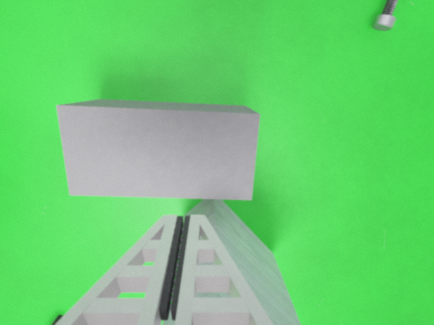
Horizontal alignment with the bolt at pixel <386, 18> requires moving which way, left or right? Right
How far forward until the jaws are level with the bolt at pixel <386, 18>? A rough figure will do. 10 centimetres
